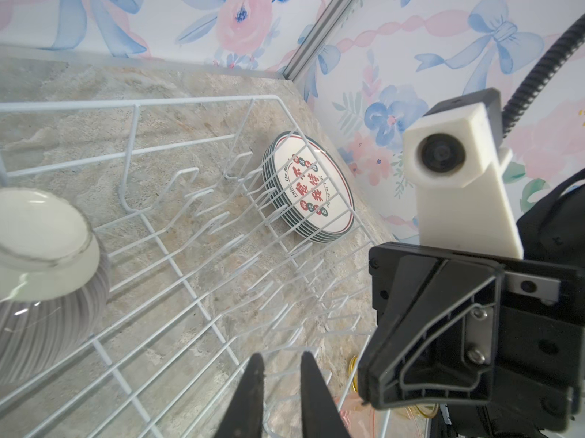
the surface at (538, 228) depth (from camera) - 0.172m
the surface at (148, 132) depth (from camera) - 0.315m
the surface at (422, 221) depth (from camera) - 0.153m
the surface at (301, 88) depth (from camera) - 0.730m
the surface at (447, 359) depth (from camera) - 0.126m
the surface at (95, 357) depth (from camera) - 0.191m
